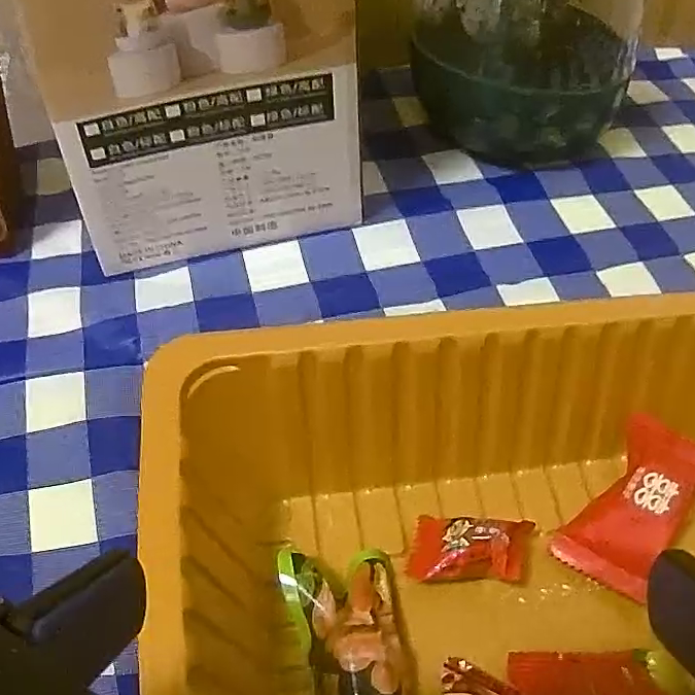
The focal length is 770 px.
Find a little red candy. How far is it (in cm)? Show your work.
Pixel: (471, 548)
Edge pixels: (407, 548), (529, 551)
Apparent size = sqrt((529 - 407)^2 + (551 - 548)^2) = 122 px
Actual size ≈ 4.4 cm
Distance = focal length * actual size / apparent size = 770 * 4.4 / 122 = 27.8 cm
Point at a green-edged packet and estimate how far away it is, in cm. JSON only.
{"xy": [362, 646], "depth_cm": 22.5}
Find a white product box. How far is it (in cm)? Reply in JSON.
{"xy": [203, 59], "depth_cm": 28.8}
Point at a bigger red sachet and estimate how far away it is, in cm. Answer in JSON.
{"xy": [646, 507], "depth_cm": 26.2}
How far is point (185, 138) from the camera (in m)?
0.316
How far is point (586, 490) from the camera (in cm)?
29.6
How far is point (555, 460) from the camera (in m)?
0.300
